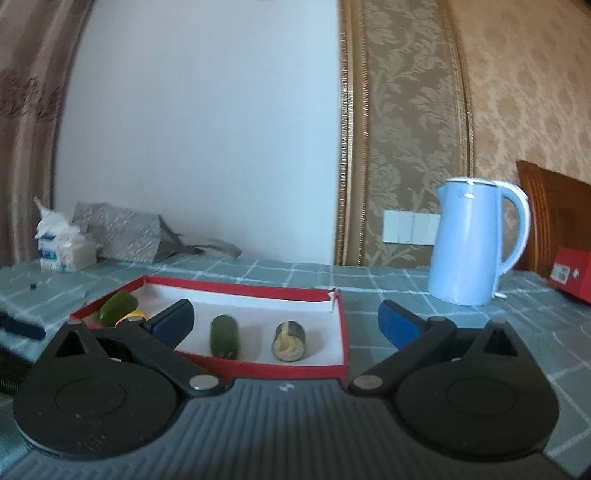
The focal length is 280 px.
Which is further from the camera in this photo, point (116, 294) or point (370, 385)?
point (116, 294)

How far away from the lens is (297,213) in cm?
86.5

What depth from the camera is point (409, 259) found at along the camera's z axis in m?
0.76

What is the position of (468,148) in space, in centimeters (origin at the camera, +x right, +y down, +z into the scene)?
(52.6, -27.2, 69.7)

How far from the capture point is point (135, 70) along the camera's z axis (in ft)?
2.73

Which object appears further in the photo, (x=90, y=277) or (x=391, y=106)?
(x=391, y=106)

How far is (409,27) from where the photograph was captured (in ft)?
2.15

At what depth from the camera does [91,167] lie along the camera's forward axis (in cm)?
90.3

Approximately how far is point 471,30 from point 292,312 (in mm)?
1143

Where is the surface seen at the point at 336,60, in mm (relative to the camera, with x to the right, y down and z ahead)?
(140, -587, 777)

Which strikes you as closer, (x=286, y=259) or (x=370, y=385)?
(x=370, y=385)

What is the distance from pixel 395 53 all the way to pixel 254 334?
848 millimetres

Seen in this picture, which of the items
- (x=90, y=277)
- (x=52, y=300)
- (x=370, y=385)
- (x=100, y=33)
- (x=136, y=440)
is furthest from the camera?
(x=100, y=33)

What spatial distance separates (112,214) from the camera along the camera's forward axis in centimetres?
58.8

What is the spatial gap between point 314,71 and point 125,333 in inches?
36.47

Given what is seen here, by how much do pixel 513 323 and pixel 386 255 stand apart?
0.44 m

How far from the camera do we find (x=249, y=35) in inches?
30.74

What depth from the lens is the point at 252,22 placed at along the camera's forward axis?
0.77 m

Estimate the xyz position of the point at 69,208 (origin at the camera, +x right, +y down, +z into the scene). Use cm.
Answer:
(-100.2, -13.5, 93.8)

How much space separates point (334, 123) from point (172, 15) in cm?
83.1

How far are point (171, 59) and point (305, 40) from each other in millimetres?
506

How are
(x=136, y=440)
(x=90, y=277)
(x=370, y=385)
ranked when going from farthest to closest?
(x=90, y=277)
(x=370, y=385)
(x=136, y=440)

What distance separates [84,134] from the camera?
2.907 feet
